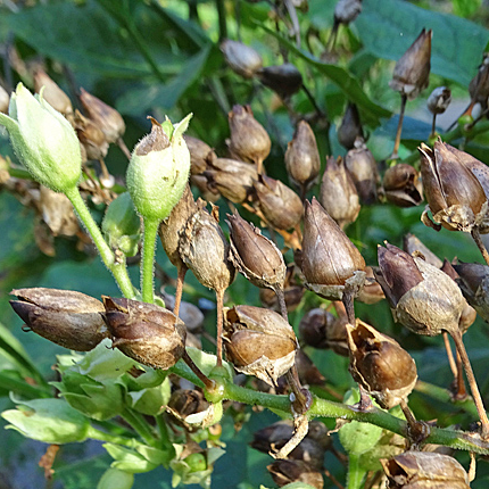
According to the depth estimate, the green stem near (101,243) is eighteen centimetres from the camera.
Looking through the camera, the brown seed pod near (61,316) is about sixteen centimetres away.
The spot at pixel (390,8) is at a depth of twenty-nine centimetres.
